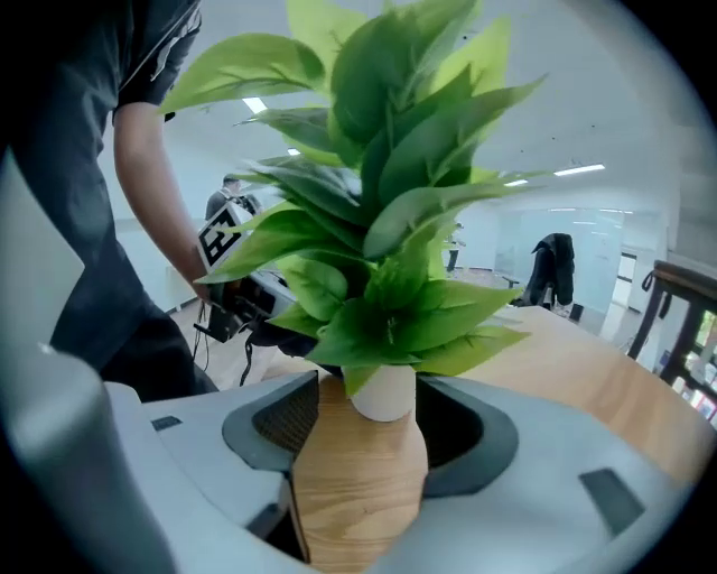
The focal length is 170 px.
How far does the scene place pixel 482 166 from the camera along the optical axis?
3.675m

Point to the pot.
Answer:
[383,396]
